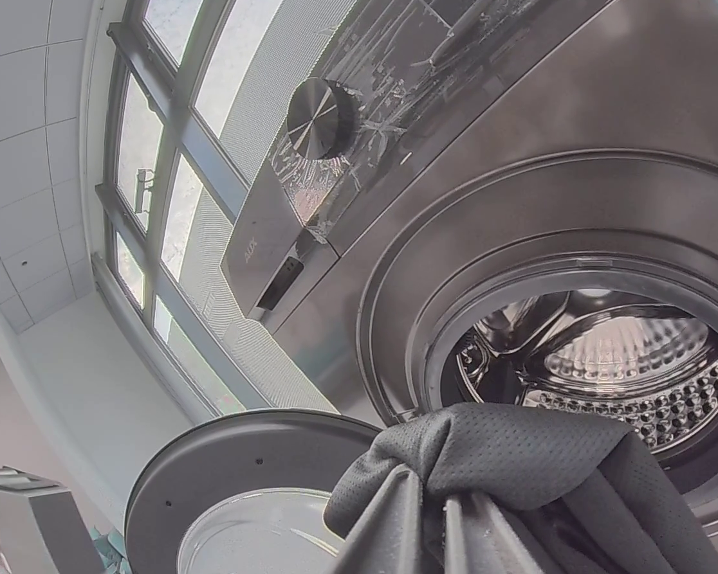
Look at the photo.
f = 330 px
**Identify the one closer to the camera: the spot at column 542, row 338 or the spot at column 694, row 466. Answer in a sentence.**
Of the spot at column 542, row 338 and the spot at column 694, row 466, nearest the camera position is the spot at column 694, row 466.

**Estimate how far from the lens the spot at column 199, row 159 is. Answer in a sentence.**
Along the camera's viewing axis, the spot at column 199, row 159 is 1523 mm out.

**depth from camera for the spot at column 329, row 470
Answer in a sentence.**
Looking through the camera, the spot at column 329, row 470 is about 345 mm away.

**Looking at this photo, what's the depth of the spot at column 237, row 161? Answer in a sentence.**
The camera is separated from the spot at column 237, row 161 by 1567 mm.

